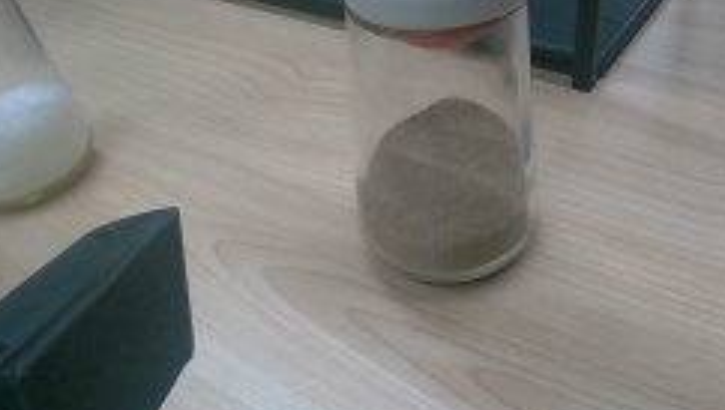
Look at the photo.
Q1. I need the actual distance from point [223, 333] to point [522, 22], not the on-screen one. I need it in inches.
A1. 5.8in.

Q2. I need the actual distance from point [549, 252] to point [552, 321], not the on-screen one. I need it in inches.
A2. 1.3in.

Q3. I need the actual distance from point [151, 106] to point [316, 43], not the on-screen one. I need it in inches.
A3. 4.1in.

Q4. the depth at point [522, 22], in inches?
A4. 7.3in.

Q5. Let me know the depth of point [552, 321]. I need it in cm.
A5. 22.3cm.

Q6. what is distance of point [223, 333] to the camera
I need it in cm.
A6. 23.9cm.

